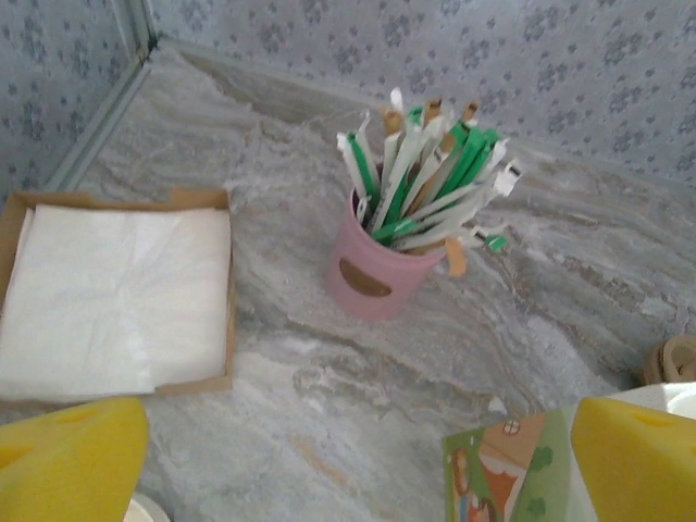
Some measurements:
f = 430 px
(1) Where along the depth axis is the napkin box located at 113,298, counting from the camera? Give it in inches. Round it. Reply in plain English.
Solution: It's 16 in away.
(2) Which one's further back, point 653,227 or point 29,85? Reply in plain English.
Solution: The farther one is point 653,227.
(3) Range to point 456,384? Give it in inches. Round it. Reply in plain English.
Solution: 19 in, roughly.
(4) From the camera's point of view, which is nearer: point 34,457 or point 363,147? Reply in plain English.
Solution: Closer: point 34,457
(5) Distance of point 524,15 from the lens? Give it in inches. Round it. Reply in plain English.
Solution: 21 in or so.
(6) Find the distance between point 283,69 and the camera. Give it in inches. Round it. Reply in plain English.
Solution: 26 in, roughly.
(7) The napkin box located at 113,298 and point 29,85: distance? Give it in inches. Round it. Reply in plain English.
Solution: My estimate is 11 in.
